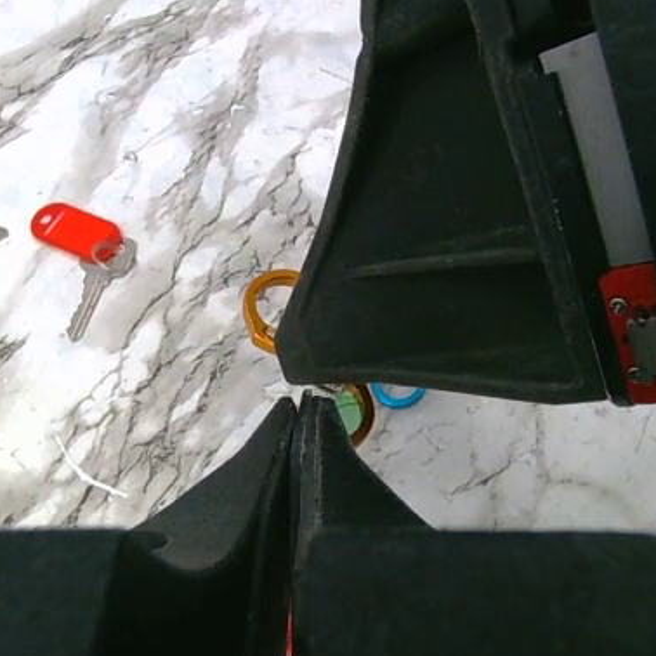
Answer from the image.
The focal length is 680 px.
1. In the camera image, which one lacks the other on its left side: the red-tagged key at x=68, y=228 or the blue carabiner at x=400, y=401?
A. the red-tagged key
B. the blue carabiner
A
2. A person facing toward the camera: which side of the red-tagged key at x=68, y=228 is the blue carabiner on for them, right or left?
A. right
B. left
B
